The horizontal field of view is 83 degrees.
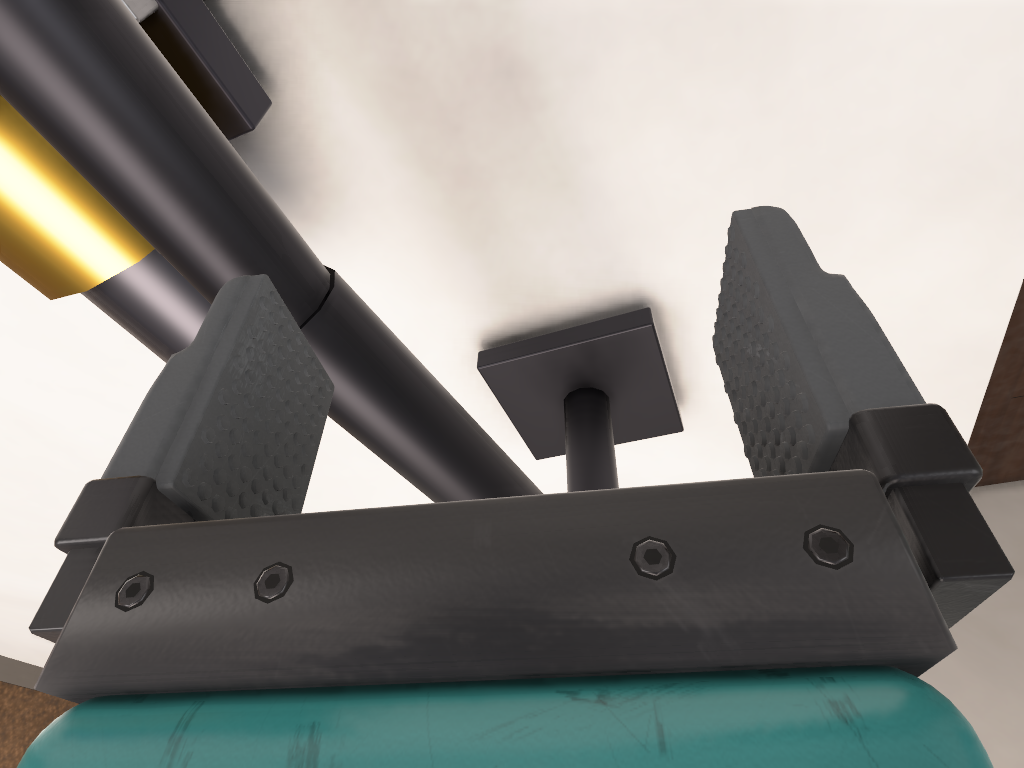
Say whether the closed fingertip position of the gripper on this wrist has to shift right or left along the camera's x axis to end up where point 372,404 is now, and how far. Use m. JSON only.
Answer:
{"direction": "left", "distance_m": 0.043}

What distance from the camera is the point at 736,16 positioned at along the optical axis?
27.1 cm

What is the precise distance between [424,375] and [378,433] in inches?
1.01

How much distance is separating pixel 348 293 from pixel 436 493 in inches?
3.42

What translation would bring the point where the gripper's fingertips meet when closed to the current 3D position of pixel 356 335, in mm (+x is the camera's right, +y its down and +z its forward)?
(-45, 2, 44)

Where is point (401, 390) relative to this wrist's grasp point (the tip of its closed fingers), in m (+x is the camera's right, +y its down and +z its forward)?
(-0.034, 0.019, 0.059)

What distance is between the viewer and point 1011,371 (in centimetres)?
151.3

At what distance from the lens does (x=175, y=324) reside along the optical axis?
0.248 metres

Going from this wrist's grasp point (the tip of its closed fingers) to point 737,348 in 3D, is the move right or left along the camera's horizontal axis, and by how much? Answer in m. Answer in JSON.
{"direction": "right", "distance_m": 0.047}

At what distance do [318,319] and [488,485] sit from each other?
9.9 cm

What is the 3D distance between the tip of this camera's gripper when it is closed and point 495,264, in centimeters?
26.0

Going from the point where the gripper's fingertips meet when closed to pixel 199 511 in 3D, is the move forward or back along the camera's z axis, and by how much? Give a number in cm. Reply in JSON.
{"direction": "back", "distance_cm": 3.6}

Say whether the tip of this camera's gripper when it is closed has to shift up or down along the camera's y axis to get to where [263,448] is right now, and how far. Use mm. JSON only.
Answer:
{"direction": "down", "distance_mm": 29}

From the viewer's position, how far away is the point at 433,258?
1.248 feet

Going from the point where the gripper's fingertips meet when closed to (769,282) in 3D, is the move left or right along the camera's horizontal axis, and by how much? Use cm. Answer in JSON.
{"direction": "right", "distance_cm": 4.5}

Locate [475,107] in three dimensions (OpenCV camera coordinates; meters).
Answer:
(-0.019, -0.147, 0.306)

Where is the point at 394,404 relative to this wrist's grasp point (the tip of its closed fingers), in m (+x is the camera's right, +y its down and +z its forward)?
(-0.037, 0.023, 0.059)

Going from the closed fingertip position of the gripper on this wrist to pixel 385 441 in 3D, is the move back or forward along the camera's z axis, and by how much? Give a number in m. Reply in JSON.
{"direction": "forward", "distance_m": 0.066}

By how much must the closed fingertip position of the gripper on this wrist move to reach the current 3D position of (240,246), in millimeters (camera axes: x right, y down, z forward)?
(-66, -18, 15)

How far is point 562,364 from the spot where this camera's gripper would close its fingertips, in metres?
0.287
